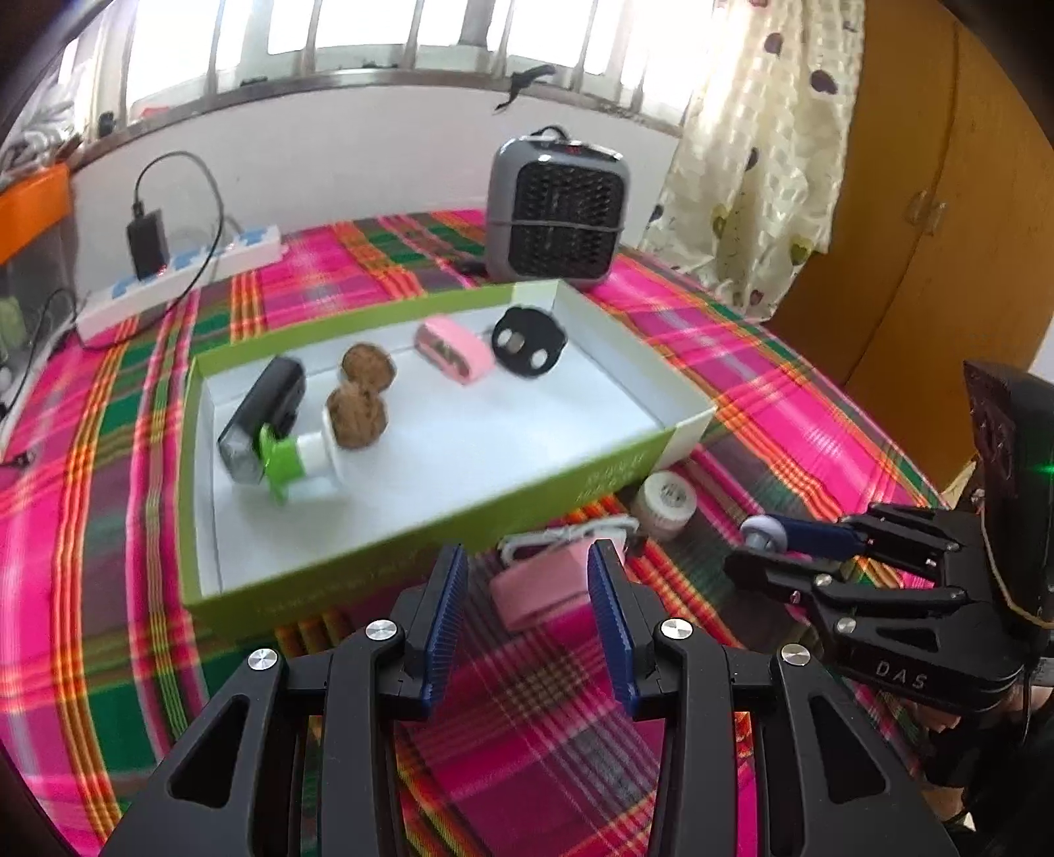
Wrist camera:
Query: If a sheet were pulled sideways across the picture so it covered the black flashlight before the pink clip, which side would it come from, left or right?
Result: left
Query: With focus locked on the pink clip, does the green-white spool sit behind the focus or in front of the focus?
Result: in front of the focus
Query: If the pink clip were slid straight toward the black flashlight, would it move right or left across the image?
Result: left
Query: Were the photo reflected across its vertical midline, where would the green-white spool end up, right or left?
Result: right
